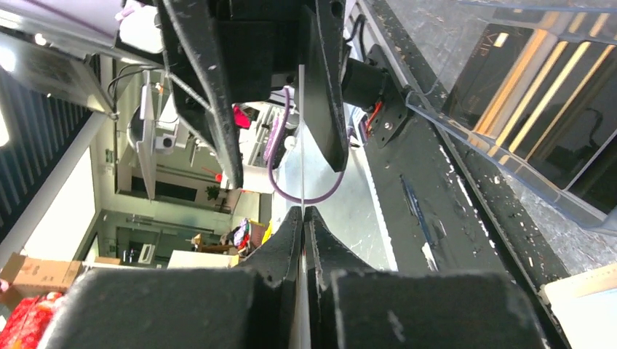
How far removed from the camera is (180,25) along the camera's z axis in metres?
0.134

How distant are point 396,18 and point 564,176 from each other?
372 millimetres

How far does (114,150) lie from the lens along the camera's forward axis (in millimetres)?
4658

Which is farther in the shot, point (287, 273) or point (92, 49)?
point (92, 49)

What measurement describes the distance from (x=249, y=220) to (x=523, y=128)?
12.702 feet

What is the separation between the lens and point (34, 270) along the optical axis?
3271mm

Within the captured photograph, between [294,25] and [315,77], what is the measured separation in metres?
0.041

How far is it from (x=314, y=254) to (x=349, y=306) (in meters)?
0.056

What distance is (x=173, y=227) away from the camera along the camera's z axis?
5012 mm

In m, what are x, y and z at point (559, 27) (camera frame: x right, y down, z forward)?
(0.195, -0.114, 0.240)

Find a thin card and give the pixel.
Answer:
[300,145]

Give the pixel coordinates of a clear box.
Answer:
[524,109]

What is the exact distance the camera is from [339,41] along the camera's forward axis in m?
0.159

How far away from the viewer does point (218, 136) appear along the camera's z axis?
0.145 m

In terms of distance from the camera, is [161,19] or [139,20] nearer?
[161,19]

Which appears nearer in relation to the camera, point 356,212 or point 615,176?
point 615,176

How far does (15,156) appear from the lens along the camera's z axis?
11.310 feet

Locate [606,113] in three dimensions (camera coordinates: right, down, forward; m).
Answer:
(0.191, -0.040, 0.199)

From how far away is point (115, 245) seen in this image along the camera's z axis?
4706 millimetres
